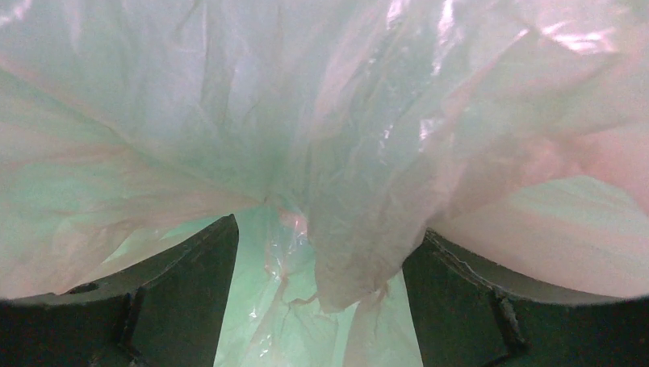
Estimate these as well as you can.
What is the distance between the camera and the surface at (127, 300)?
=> 6.5 cm
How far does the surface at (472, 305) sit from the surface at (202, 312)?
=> 7.5 cm
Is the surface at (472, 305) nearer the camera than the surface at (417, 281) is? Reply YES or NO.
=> YES
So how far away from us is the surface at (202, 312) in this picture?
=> 10.3 cm
